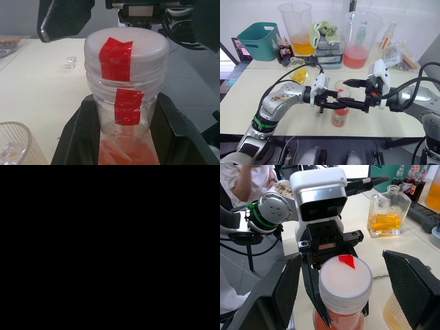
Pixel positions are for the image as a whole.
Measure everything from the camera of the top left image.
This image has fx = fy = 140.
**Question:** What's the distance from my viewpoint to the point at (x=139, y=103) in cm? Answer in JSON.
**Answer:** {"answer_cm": 6.0}

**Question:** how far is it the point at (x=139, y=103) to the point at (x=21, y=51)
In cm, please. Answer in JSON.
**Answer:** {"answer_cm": 57.0}

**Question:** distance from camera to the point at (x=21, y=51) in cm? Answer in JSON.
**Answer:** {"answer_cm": 49.8}

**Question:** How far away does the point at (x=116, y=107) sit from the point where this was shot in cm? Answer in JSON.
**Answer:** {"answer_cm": 6.2}

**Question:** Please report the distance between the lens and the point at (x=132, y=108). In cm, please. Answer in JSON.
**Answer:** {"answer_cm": 6.1}

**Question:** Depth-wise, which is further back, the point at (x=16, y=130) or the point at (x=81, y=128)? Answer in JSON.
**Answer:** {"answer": "point at (x=16, y=130)"}

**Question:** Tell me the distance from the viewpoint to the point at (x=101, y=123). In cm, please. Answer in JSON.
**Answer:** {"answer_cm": 7.3}

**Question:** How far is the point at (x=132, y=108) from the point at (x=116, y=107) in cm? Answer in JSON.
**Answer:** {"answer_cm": 0.7}

